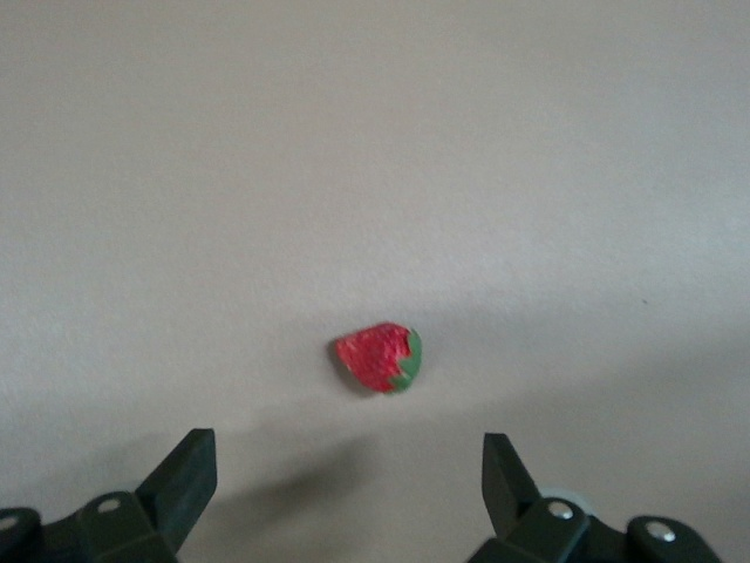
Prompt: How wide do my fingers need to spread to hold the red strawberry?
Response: To fit around the red strawberry, the fingers should spread 3.5 centimetres.

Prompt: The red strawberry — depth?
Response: The camera sees the red strawberry at a depth of 18.9 centimetres.

